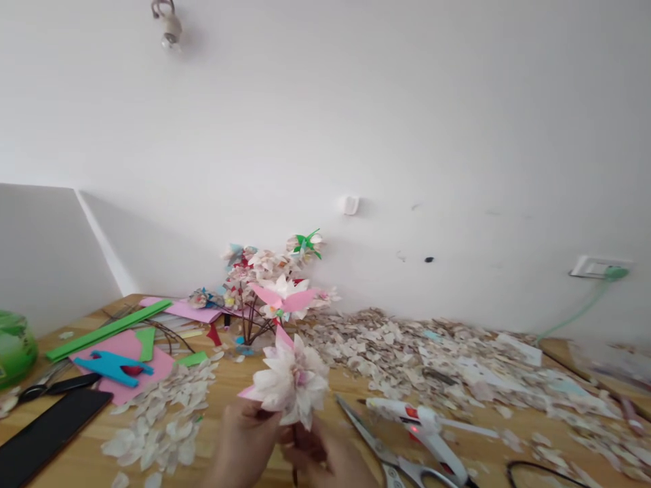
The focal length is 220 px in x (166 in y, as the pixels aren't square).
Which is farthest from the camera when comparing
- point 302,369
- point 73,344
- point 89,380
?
point 73,344

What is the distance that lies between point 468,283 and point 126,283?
105.2 centimetres

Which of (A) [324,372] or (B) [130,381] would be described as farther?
(B) [130,381]

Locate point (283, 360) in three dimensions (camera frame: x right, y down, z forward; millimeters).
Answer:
(-43, 156, 212)

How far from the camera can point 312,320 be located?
62.5cm

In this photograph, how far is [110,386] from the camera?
311mm

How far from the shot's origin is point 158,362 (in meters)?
0.378

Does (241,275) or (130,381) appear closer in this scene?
(130,381)

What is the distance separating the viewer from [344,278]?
2.096ft

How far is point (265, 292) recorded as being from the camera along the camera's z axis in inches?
10.09

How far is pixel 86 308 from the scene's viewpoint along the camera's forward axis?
1.903 feet

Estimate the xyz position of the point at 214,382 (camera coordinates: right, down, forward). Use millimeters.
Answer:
(-206, 343, 371)

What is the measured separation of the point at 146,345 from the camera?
407mm

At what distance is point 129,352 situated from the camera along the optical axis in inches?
14.90

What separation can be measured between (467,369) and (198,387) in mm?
549

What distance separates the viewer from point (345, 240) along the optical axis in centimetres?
59.5

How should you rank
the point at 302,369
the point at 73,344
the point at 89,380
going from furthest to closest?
the point at 73,344 → the point at 89,380 → the point at 302,369

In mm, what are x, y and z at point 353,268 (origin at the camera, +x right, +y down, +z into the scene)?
(74, 91, 633)

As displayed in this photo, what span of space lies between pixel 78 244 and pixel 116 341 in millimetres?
428

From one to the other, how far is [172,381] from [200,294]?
0.257 meters

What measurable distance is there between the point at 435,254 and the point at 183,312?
0.722m

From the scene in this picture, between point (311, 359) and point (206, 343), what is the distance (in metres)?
0.368

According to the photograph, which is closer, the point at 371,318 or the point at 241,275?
the point at 241,275
